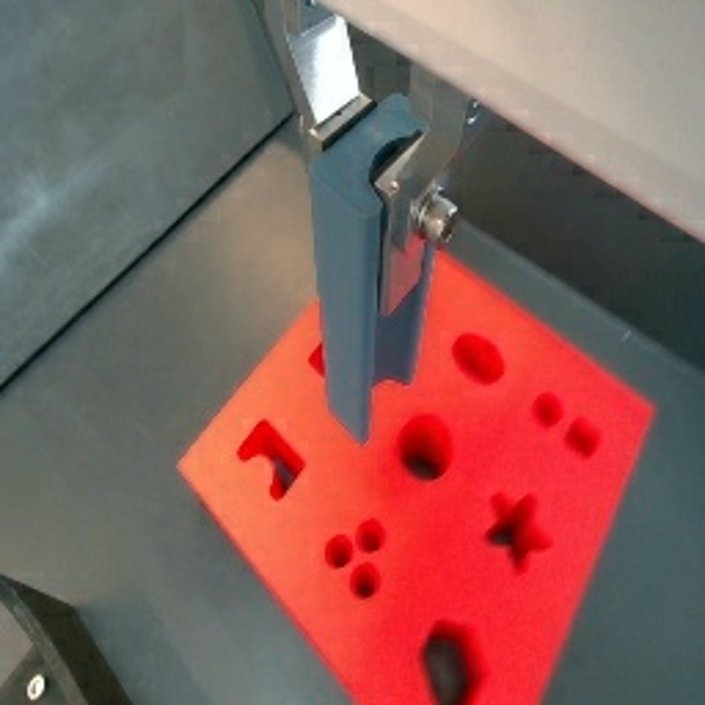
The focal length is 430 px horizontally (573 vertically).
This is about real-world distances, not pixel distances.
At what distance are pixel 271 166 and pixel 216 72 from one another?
95mm

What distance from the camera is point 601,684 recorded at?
26.5cm

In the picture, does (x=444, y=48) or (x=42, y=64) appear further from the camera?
(x=42, y=64)

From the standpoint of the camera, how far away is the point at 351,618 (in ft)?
0.791

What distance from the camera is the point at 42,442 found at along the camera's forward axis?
351mm

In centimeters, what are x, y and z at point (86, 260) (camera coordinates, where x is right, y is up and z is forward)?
(-24.5, 6.6, 40.4)

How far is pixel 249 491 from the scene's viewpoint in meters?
0.275

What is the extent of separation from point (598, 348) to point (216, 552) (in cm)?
33.6

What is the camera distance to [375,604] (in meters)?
0.244

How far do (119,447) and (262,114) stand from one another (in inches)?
12.63

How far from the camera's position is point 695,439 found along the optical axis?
329 millimetres

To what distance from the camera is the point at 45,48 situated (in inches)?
15.28

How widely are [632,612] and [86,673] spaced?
1.113ft

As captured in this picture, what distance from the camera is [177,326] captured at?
1.298 feet

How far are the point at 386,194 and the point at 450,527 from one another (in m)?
0.190

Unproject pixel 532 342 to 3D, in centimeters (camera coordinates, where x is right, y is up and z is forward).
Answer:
(13.7, 0.5, 31.2)

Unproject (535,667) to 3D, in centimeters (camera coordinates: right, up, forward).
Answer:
(10.2, -12.6, 22.7)

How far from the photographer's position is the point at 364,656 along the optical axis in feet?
0.764

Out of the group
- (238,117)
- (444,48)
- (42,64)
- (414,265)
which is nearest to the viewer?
(444,48)

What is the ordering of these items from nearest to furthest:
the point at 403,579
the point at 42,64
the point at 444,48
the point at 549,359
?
1. the point at 444,48
2. the point at 403,579
3. the point at 549,359
4. the point at 42,64

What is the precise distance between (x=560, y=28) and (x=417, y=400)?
9.61 inches

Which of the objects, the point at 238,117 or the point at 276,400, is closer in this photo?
the point at 276,400

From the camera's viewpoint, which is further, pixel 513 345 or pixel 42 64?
pixel 42 64
